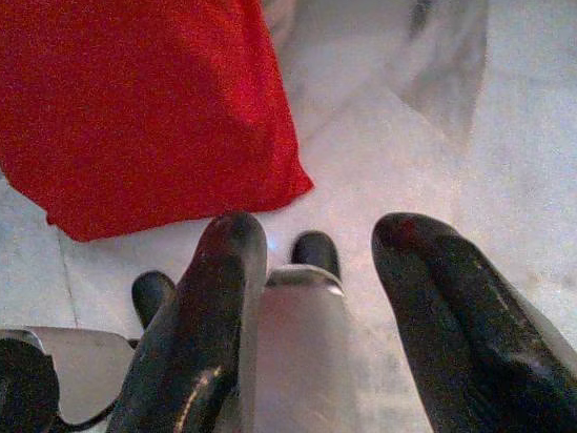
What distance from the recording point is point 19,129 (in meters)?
0.41

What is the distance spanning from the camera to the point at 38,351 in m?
0.29

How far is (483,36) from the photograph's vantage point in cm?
62.8

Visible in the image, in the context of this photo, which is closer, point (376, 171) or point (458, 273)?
point (458, 273)

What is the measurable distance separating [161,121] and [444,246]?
399mm

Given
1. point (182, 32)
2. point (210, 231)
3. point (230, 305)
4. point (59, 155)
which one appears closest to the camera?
point (230, 305)

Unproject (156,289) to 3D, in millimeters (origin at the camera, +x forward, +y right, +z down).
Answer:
(610, -194, 107)

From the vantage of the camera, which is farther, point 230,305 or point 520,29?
point 520,29

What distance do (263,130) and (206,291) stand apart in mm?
420

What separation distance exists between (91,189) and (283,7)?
0.32m

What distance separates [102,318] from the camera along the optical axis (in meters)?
0.63

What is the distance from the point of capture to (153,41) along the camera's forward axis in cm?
35.2

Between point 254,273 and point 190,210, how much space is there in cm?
52.0

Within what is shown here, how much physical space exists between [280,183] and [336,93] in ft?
0.57

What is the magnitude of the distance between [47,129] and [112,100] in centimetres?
8.1

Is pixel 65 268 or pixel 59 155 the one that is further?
pixel 65 268

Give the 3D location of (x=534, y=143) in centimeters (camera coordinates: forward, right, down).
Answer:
(62.1, 35.9, -10.7)

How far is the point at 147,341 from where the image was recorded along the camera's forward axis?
62 millimetres

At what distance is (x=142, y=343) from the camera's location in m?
0.06

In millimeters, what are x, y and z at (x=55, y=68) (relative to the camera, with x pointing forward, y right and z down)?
(357, -205, -129)

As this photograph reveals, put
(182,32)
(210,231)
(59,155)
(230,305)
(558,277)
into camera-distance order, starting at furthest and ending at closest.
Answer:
(558,277)
(59,155)
(182,32)
(210,231)
(230,305)

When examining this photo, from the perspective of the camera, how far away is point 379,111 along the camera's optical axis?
0.63m

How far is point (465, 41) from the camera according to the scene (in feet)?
2.06
